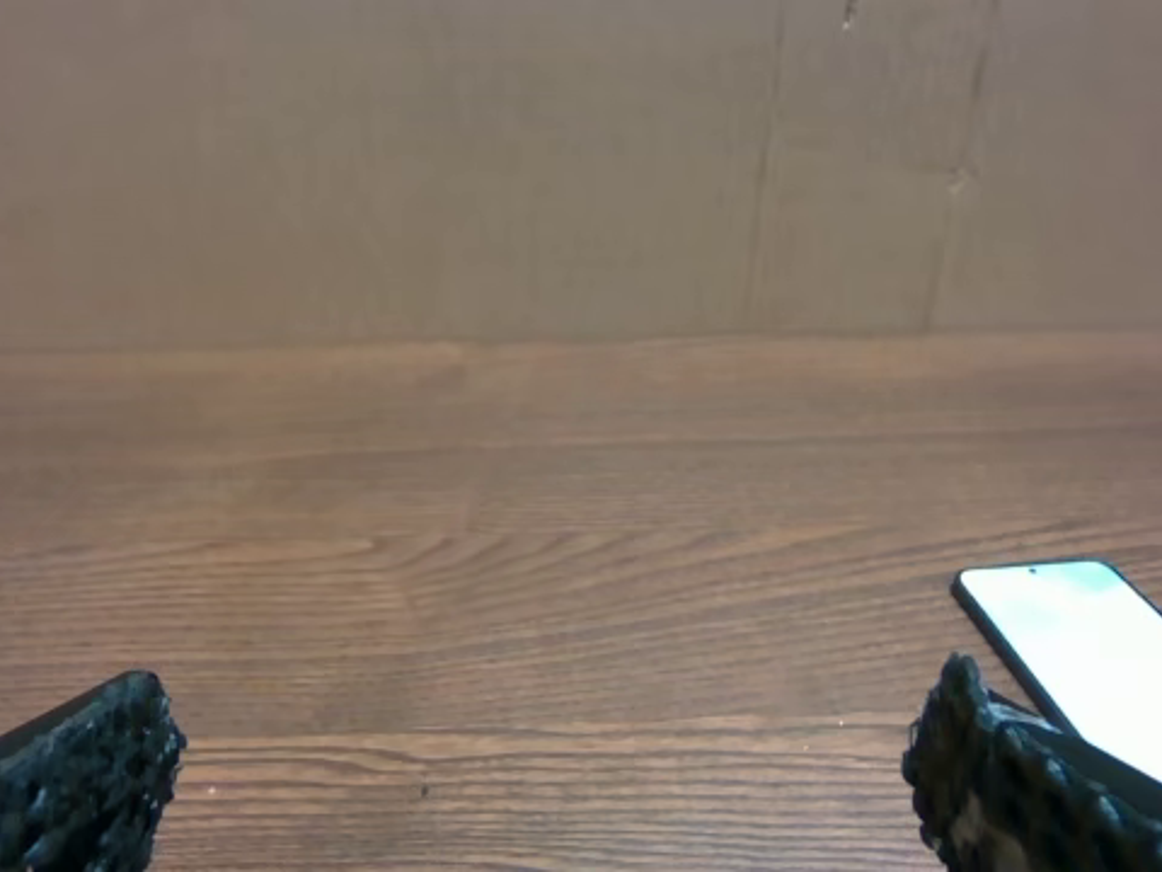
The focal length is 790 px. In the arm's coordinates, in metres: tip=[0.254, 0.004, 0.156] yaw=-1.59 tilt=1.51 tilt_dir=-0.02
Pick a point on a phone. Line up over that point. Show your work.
Phone: at (1119, 679)
Going straight down, the gripper lands: below the image
Gap right in the image ≈ 0.220 m
Gap up in the image ≈ 0.153 m
Image right, in the arm's axes = (cos(yaw), sin(yaw)) = (cos(-1.59), sin(-1.59)) = (-0.019, -1.000)
Image up, in the arm's axes = (-sin(yaw), cos(yaw)) = (1.000, -0.019)
Move = gap right × image right + gap up × image up = 0.220 × (-0.019, -1.000) + 0.153 × (1.000, -0.019) = (0.149, -0.223) m
Target = tip + move = (0.254, 0.004) + (0.149, -0.223) = (0.403, -0.219) m
Length of the move = √(0.149² + (-0.223)²) = 0.268 m
Lined up before the move (within 0.02 m)? 0.268 ≥ 0.02, so no
